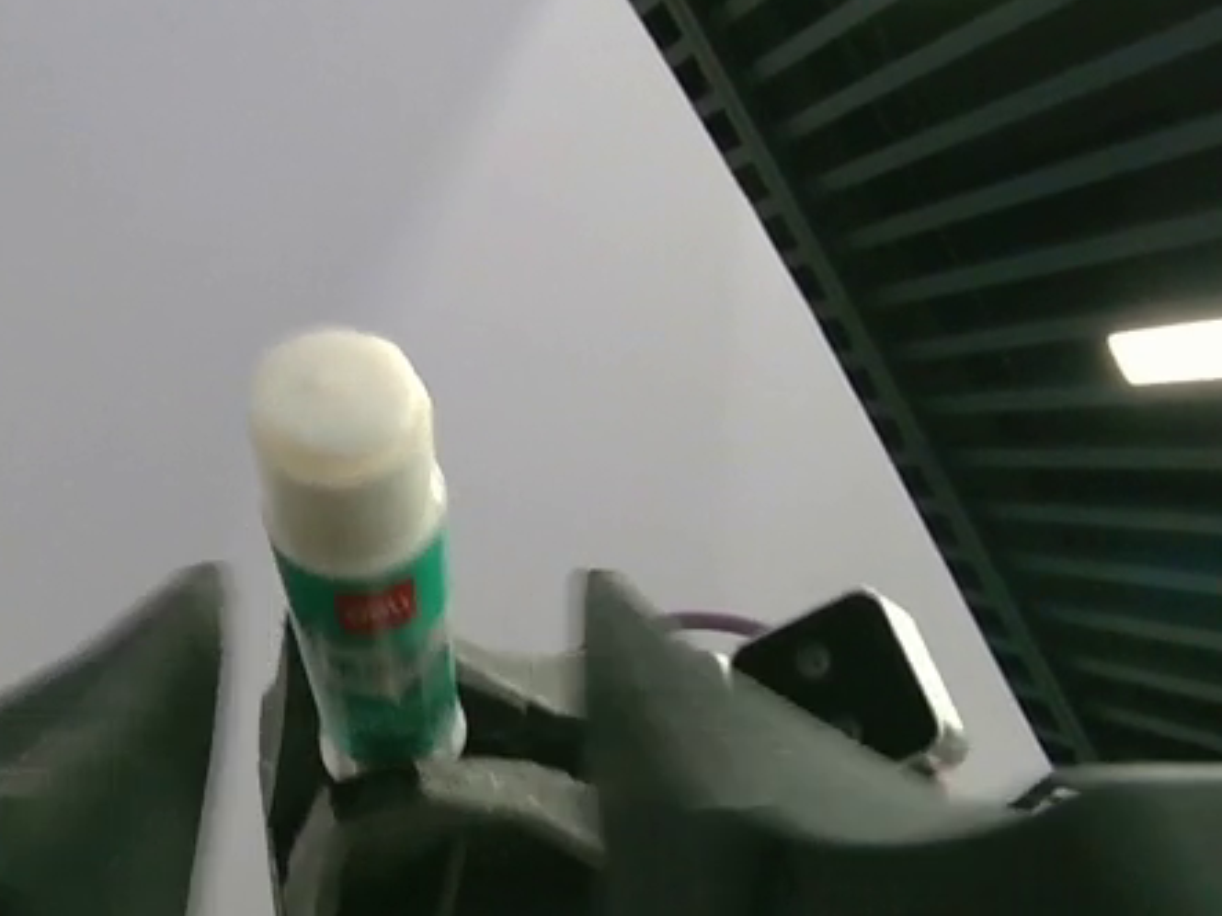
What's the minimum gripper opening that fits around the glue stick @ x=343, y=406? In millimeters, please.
18 millimeters.
